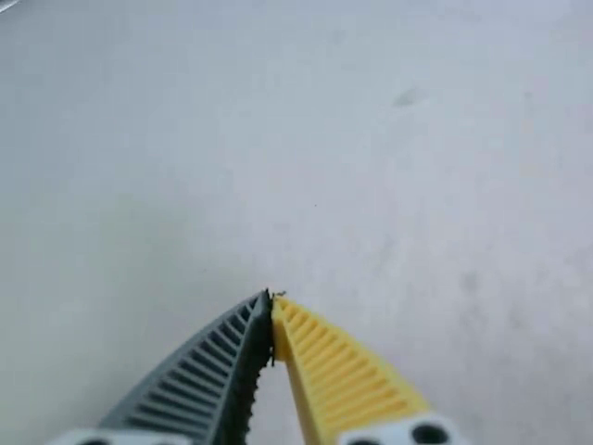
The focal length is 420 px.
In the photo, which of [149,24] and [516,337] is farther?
[149,24]

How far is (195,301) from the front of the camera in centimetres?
20.1

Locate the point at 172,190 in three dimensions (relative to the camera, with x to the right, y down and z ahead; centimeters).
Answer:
(-7.2, -2.0, 23.9)

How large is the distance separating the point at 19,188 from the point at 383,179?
21.4cm

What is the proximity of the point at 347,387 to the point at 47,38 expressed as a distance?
0.38 m

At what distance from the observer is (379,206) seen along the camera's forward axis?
21.9cm

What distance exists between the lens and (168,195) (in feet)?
0.78

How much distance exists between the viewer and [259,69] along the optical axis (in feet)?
0.95

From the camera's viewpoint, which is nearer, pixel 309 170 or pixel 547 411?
pixel 547 411

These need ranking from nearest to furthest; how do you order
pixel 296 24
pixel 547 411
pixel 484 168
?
pixel 547 411
pixel 484 168
pixel 296 24

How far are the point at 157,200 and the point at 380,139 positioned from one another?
0.13 metres

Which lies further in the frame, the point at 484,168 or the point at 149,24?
the point at 149,24

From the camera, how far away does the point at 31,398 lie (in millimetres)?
182

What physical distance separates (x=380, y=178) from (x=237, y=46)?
0.521 ft

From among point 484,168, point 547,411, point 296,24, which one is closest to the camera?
point 547,411

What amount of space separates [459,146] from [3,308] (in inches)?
9.99

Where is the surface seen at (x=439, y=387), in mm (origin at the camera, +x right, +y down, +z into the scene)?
(57, 65, 169)

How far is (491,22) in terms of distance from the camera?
0.983ft

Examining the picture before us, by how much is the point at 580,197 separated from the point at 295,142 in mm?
155

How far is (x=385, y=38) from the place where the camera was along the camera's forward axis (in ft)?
0.97

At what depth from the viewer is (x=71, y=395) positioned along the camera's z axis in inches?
7.12

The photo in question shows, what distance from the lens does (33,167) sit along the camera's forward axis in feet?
0.85

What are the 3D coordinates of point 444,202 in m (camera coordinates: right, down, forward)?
(0.076, -0.012, 0.217)
